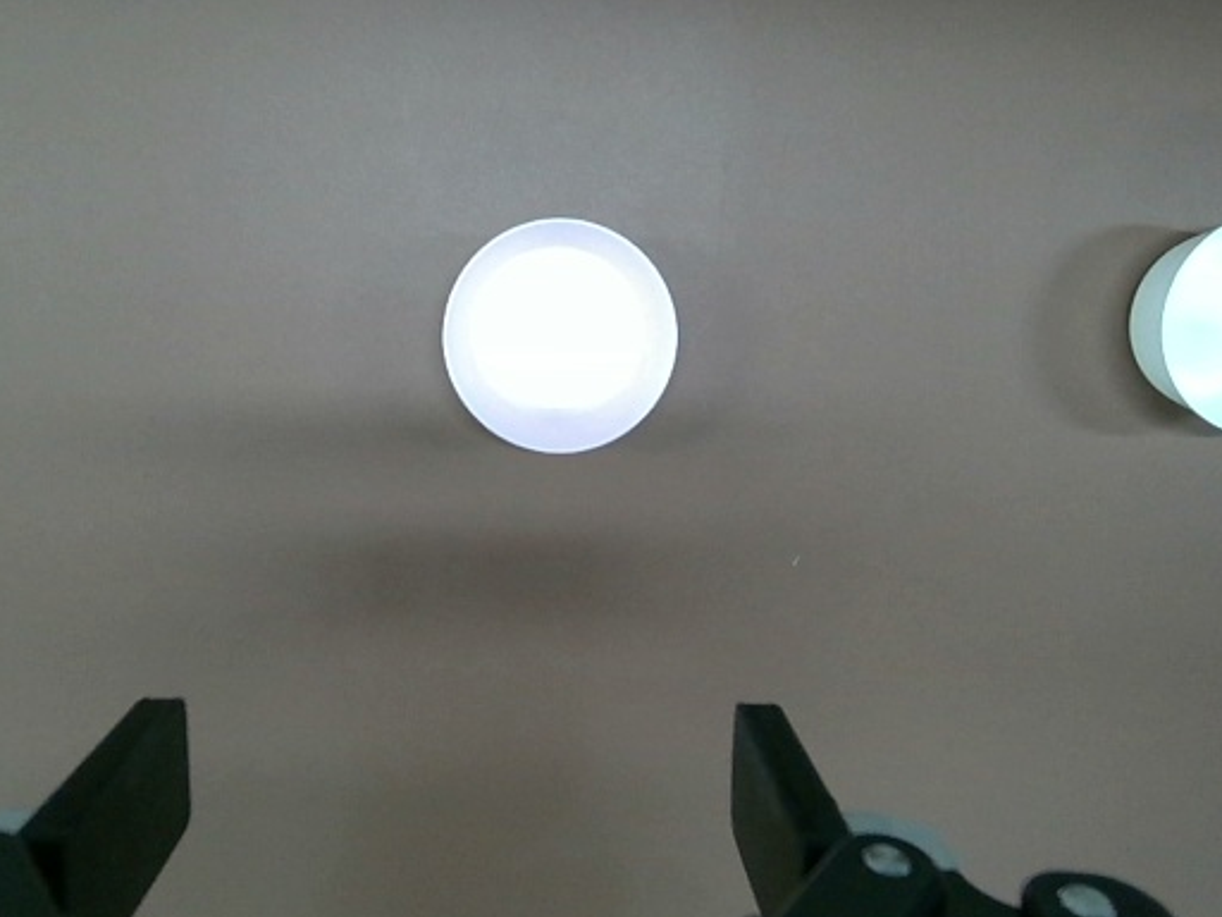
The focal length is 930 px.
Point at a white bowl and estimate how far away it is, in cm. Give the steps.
Location: (1220, 323)
Edge pixels: (1202, 232), (1202, 419)
Span in pixels = 419 - 232 = 187 px
True span ~ 9.9 cm
Distance = focal length * true span / span in pixels = 930 * 9.9 / 187 = 49.2 cm
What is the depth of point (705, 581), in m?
0.530
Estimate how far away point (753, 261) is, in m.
0.515
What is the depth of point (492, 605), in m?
0.530
